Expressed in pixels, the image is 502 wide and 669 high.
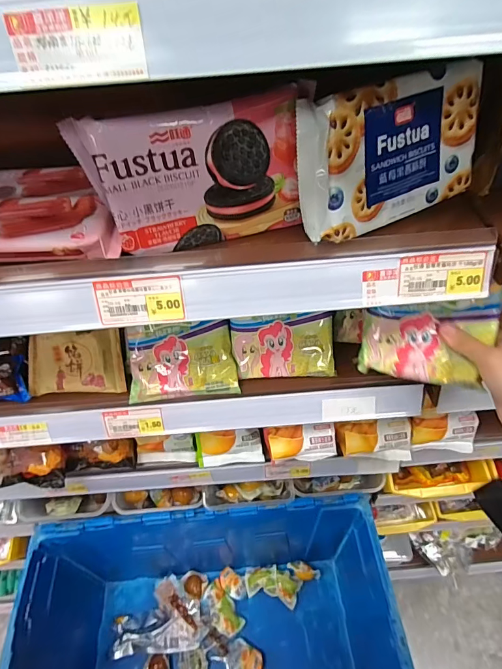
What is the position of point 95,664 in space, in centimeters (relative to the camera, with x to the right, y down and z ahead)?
(-30.4, 64.4, 76.8)

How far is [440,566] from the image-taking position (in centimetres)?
105.4

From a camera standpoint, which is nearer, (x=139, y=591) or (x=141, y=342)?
(x=141, y=342)

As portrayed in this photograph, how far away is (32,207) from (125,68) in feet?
0.59

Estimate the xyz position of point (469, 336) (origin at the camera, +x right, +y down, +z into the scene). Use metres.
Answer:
(0.209, 0.002, 0.376)

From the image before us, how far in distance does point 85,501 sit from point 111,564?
0.569 feet

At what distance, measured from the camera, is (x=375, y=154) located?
29.5 centimetres

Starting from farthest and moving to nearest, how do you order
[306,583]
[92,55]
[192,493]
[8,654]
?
1. [306,583]
2. [192,493]
3. [8,654]
4. [92,55]

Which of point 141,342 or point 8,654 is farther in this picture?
point 8,654

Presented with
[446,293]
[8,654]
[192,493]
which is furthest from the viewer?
[192,493]

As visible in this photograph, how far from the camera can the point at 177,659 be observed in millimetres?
751

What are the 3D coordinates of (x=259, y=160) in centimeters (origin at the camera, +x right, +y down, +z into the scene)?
(0.7, -13.6, 30.6)

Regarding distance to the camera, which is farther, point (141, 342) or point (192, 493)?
point (192, 493)

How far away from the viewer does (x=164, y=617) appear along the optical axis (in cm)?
79.1

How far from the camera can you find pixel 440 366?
15.63 inches

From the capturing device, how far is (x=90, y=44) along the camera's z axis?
0.628ft

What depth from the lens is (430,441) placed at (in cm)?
56.6

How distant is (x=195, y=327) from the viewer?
0.46m

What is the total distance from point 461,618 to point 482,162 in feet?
4.40

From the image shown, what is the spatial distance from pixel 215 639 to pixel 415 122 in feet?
2.99

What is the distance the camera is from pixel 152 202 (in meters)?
0.30

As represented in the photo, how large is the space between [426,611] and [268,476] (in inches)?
37.09

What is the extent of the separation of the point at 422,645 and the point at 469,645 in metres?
0.13
